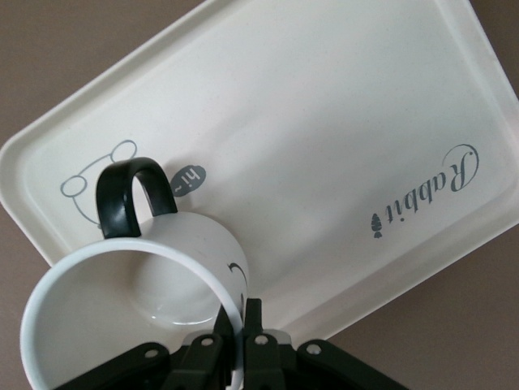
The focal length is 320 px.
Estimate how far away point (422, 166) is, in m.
0.209
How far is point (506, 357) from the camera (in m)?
0.229
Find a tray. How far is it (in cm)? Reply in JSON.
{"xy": [343, 132], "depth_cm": 20.5}
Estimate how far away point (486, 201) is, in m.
0.213
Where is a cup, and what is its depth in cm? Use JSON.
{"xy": [156, 282], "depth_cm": 20.3}
